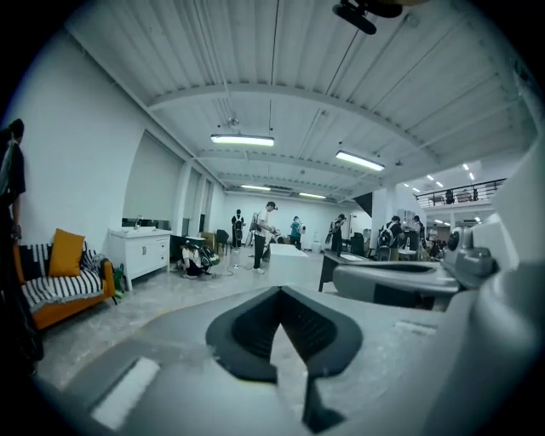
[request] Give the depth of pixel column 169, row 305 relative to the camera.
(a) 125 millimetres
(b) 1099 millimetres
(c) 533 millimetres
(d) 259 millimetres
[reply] b
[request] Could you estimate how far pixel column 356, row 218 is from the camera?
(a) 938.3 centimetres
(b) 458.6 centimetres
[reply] b
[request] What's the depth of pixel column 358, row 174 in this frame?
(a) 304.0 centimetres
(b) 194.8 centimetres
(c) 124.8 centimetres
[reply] a
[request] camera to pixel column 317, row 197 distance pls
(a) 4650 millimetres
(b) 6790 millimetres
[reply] a
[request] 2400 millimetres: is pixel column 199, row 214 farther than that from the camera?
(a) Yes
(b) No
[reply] a
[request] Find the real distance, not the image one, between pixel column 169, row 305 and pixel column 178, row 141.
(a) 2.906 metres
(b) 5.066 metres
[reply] a
